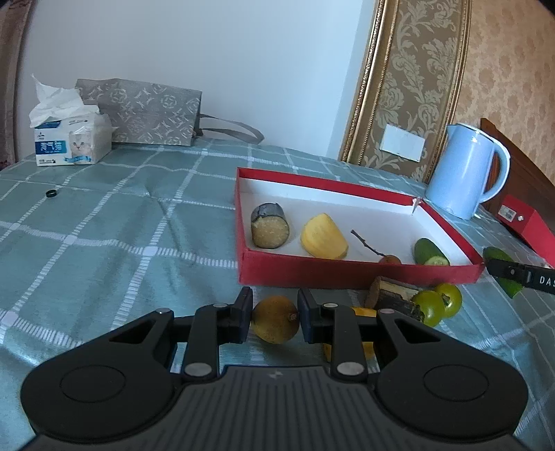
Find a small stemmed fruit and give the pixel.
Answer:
[390,259]

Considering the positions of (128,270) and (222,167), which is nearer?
(128,270)

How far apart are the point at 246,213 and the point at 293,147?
1.933ft

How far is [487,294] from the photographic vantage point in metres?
0.259

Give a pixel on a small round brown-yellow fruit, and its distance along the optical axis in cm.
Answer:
(275, 323), 13.0 cm

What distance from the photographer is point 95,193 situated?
10.60 inches

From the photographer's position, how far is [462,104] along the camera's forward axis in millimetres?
743

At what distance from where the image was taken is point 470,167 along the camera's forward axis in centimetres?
49.8

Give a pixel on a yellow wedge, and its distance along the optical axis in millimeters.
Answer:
(324, 237), 247 millimeters

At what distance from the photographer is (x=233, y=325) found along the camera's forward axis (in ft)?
0.329

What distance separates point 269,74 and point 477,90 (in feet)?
2.844

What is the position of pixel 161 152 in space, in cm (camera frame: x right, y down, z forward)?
(-21.2, -14.7, 43.9)

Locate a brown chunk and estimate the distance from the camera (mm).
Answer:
(390,298), 182 mm

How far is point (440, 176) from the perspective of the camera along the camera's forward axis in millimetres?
567

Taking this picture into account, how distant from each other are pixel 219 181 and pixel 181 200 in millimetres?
89

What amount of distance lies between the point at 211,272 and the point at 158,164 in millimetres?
269

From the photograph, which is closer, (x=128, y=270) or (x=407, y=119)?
(x=128, y=270)

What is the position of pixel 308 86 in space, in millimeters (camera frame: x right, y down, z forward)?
(104, -453, 721)

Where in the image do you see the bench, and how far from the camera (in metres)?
[104,236], 0.207 metres

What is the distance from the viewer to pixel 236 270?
21.5cm

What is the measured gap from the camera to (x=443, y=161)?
560 mm

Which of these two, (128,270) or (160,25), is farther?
(160,25)
